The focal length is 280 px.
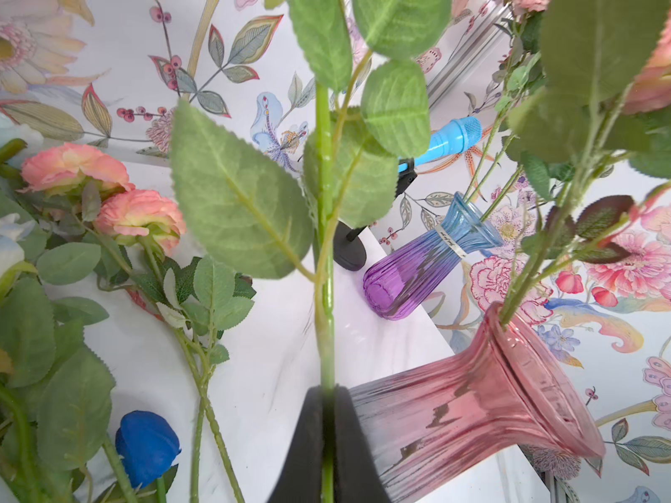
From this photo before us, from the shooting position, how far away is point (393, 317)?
50.3 centimetres

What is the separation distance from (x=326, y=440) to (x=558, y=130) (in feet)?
0.585

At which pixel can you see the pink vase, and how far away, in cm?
[475, 414], 19.6 cm

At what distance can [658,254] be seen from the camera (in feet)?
1.591

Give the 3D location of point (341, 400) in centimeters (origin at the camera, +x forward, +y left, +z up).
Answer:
(8.5, -0.2, -4.2)

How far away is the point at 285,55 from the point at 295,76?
0.038m

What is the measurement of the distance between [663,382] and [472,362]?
0.556 meters

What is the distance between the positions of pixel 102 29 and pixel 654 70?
422 millimetres

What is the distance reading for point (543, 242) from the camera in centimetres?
20.6

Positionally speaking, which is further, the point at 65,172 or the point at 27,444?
the point at 65,172

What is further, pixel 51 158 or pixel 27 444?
pixel 51 158

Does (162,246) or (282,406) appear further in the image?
(282,406)

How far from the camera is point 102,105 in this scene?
31.0 cm

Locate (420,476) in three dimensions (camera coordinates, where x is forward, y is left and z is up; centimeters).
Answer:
(22.5, -6.6, -16.4)

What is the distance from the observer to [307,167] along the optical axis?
3.19 inches

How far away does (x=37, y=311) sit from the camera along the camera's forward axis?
0.512 feet

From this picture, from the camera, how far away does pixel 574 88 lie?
140 mm

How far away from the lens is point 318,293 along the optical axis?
85 mm
